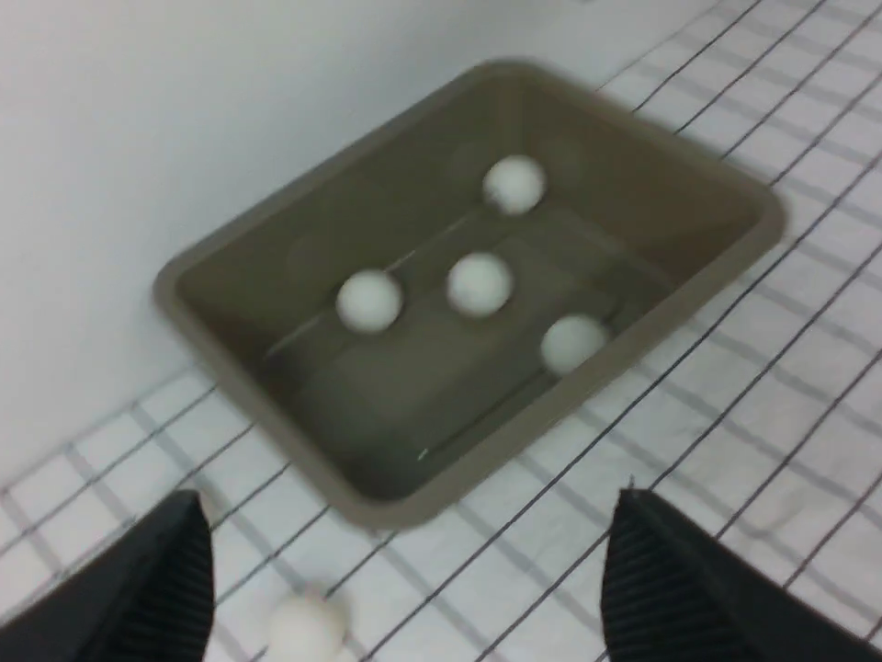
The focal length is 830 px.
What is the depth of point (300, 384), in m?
0.472
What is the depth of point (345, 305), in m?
0.487
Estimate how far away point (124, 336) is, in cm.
49.9
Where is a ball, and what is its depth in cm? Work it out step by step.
Pixel: (481, 277)
Edges: (446, 285), (512, 285)
Size in pixels = 512 - 446 = 66 px
Actual size ~ 3.7 cm
Distance = focal length * actual size / size in pixels = 830 * 3.7 / 66 = 46.5 cm
